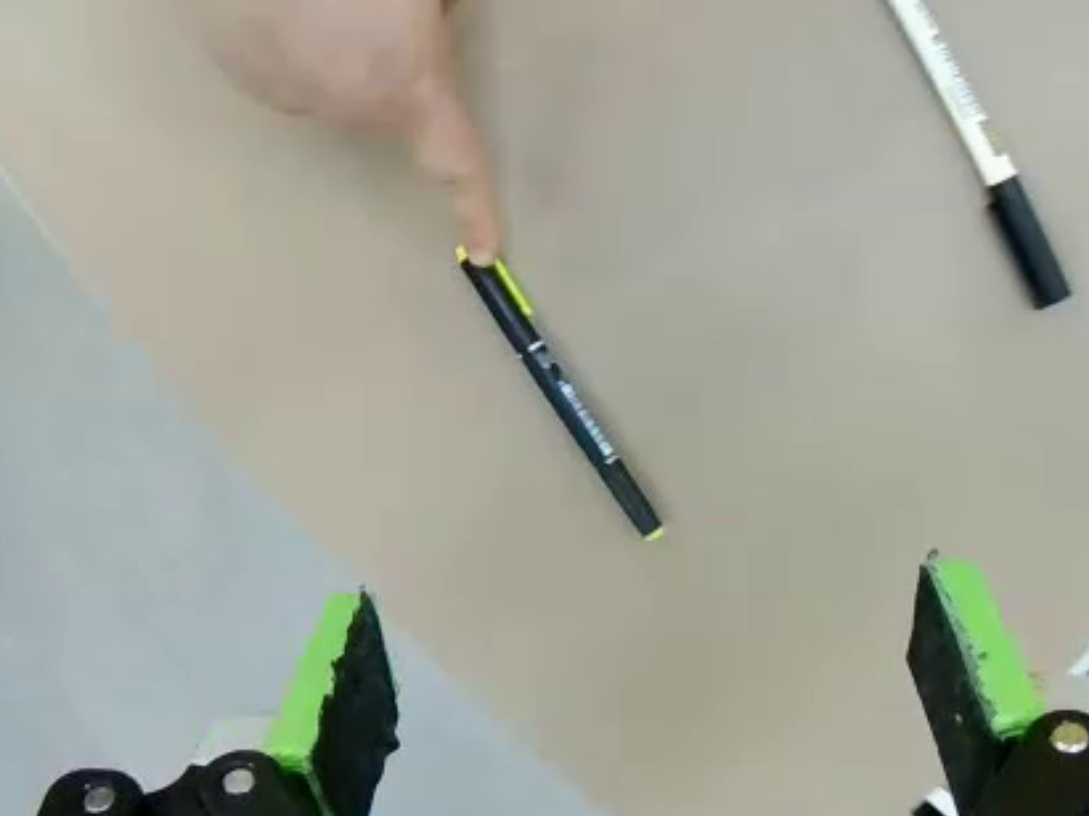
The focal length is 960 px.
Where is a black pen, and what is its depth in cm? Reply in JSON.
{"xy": [494, 282], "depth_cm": 36.1}
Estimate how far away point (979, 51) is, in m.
0.339
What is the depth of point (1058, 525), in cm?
34.1
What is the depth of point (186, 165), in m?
0.384
